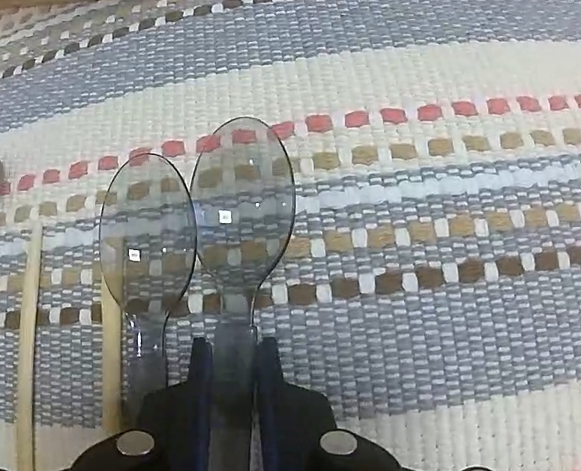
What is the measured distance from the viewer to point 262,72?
0.541 ft

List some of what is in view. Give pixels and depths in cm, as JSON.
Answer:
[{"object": "striped woven tablecloth", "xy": [500, 245], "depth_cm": 13.3}]

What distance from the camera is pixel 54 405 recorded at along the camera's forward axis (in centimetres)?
13.2

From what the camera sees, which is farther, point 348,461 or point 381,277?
point 381,277

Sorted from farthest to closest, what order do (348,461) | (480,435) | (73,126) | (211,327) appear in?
(73,126)
(211,327)
(480,435)
(348,461)

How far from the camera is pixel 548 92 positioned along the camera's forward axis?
0.148 m

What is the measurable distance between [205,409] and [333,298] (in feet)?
0.179

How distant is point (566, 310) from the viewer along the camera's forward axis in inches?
4.86

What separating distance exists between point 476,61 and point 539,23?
43 millimetres

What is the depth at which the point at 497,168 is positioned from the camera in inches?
5.56

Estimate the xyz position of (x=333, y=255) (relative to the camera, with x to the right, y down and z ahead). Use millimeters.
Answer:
(13, 6, 139)

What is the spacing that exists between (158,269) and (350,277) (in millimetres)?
61

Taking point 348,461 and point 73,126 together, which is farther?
point 73,126

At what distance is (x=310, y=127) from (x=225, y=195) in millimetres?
37

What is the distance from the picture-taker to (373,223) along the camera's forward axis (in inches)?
5.52

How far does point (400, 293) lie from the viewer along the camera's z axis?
0.434 ft

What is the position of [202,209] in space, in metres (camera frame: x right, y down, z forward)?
(-0.029, -0.009, 0.149)

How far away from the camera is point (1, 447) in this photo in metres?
0.128
